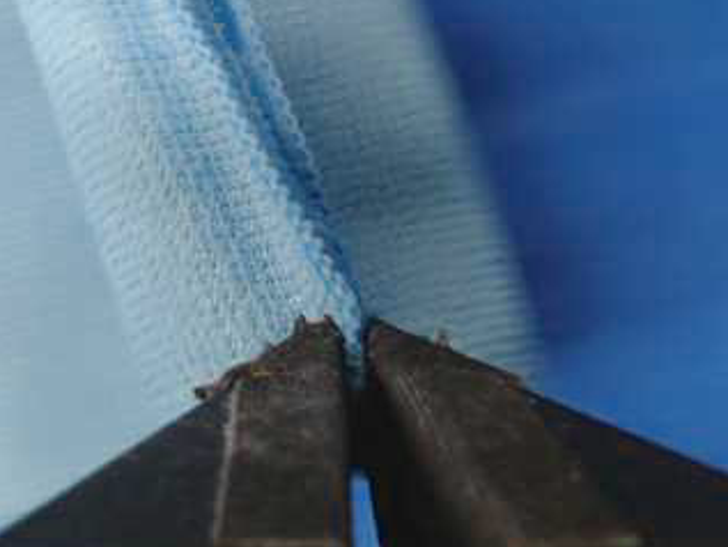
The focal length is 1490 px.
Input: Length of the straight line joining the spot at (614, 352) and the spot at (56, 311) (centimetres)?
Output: 8.7 centimetres
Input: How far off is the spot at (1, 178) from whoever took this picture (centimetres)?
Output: Estimated at 21.8 centimetres.
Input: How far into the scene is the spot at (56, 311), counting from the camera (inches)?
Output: It's 8.5 inches away.
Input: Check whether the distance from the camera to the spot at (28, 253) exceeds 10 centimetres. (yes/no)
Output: Yes
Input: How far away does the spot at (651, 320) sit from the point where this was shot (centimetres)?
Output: About 24.0 centimetres from the camera.
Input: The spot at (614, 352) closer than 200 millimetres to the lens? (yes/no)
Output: No
